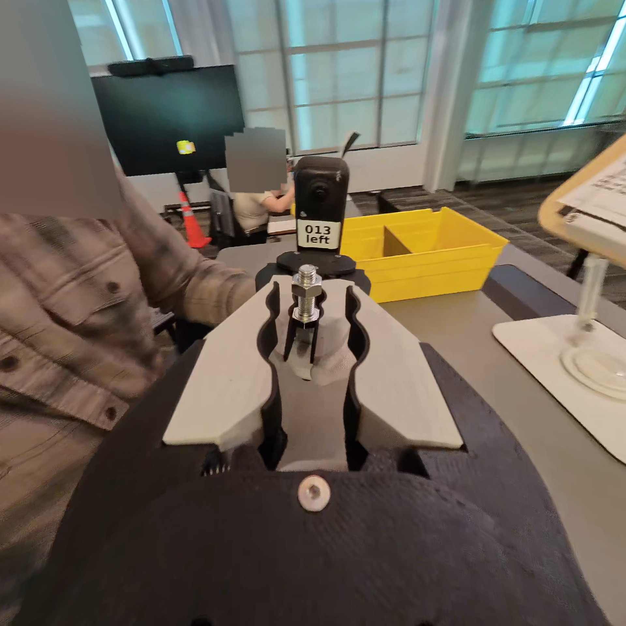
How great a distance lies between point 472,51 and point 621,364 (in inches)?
215.80

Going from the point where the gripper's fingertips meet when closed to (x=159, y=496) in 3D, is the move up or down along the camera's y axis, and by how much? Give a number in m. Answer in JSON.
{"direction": "down", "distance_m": 0.051}

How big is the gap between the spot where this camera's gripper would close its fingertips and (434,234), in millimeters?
586

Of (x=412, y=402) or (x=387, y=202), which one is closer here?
(x=412, y=402)

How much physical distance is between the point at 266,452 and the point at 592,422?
0.361 meters

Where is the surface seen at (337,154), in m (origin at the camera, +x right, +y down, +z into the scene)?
(0.436, -2.814, 4.649)

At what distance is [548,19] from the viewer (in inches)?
146.32

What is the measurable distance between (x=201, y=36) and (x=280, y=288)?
5171 mm

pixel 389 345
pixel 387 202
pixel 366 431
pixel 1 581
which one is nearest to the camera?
pixel 366 431

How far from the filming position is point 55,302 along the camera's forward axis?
0.241 meters

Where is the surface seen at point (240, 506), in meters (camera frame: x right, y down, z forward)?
(-0.013, 0.035, 0.048)

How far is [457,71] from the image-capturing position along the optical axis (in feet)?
12.711

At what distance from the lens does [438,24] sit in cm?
382.2

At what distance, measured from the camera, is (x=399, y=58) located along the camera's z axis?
4.058 metres

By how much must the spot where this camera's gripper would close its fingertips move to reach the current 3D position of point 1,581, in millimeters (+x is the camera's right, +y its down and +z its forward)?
(-254, 233, 62)

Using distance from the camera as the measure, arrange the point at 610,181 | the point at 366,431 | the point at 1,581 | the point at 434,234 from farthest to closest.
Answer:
the point at 434,234, the point at 610,181, the point at 1,581, the point at 366,431

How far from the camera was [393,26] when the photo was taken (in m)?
3.845

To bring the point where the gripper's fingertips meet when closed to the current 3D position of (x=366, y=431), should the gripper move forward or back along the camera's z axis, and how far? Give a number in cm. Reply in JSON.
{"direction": "back", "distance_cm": 8.2}

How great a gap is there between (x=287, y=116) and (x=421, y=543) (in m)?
5.473

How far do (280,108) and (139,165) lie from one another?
244.3 cm

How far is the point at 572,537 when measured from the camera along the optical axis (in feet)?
0.723

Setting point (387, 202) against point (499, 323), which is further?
point (387, 202)

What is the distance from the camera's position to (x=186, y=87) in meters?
2.883

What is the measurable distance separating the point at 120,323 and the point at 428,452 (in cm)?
33.9

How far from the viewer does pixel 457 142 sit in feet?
14.578

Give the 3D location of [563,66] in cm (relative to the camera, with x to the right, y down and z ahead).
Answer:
(385.6, -380.1, 404.2)
